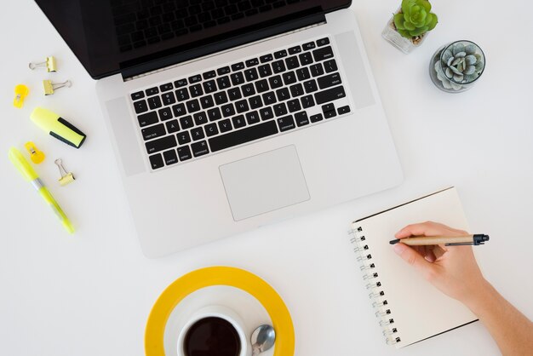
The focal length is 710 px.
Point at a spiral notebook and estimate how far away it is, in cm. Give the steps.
Location: (400, 279)
Endpoints: (402, 204), (412, 342)
Size in the image = sqrt((412 - 402)**2 + (342 - 204)**2) = 138 px
Real size ~ 18.7 cm
Depth = focal length * real size / size in the image = 710 * 18.7 / 138 = 96.2 cm
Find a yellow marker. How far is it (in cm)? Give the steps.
Location: (38, 186)
Endpoints: (9, 148), (73, 231)
Size in the image = sqrt((73 - 9)**2 + (231 - 148)**2) = 105 px
Real size ~ 14.5 cm
Depth = focal length * real size / size in the image = 710 * 14.5 / 105 = 98.0 cm
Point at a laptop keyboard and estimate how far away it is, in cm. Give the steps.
Location: (240, 104)
Endpoints: (141, 131), (339, 75)
Size in the image = sqrt((339 - 141)**2 + (131 - 75)**2) = 206 px
Real size ~ 27.7 cm
Depth = focal length * real size / size in the image = 710 * 27.7 / 206 = 95.5 cm
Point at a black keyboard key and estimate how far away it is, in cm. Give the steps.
Location: (243, 135)
Endpoints: (209, 145), (276, 126)
Size in the image = sqrt((276 - 209)**2 + (145 - 126)**2) = 70 px
Real size ~ 9.3 cm
Depth = focal length * real size / size in the image = 710 * 9.3 / 70 = 94.3 cm
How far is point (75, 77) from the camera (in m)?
1.002
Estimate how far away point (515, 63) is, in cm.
99.2
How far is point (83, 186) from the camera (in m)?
0.992
